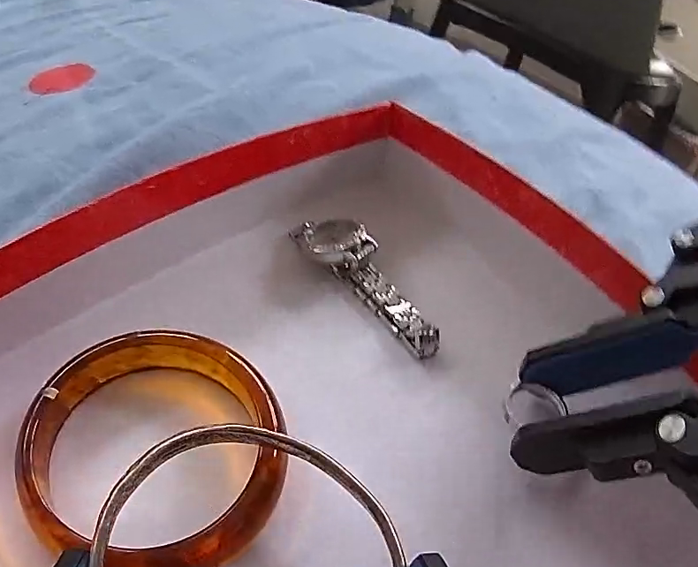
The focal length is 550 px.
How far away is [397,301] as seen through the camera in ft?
0.608

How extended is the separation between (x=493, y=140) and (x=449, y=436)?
0.181 meters

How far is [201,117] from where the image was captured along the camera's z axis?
10.12 inches

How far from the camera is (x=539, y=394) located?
158 mm

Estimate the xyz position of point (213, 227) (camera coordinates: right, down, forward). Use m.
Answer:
(-0.047, -0.021, 0.191)

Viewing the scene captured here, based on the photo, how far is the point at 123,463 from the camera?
0.130 metres

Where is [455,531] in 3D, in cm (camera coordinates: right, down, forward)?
(3.0, 6.4, 13.3)

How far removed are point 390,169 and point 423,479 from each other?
13.5 cm

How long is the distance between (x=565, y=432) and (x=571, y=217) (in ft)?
0.264

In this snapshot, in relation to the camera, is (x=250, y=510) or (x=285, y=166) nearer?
(x=250, y=510)

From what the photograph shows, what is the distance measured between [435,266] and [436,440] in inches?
2.93

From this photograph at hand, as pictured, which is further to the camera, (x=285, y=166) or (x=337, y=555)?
(x=285, y=166)

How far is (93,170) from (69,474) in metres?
0.145

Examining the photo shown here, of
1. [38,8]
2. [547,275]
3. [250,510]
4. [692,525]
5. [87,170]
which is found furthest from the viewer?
[38,8]

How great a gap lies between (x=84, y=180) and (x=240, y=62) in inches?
5.87

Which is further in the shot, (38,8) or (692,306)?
(38,8)

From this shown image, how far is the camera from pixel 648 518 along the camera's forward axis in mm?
143

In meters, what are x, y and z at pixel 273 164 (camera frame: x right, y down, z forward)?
(-0.026, -0.044, 0.196)

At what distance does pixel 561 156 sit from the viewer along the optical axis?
0.285 metres

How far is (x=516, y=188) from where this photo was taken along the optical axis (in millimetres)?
192

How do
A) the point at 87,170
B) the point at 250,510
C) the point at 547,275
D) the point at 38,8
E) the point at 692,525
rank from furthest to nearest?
the point at 38,8
the point at 87,170
the point at 547,275
the point at 692,525
the point at 250,510

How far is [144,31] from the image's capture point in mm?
376

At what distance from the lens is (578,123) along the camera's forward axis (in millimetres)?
351
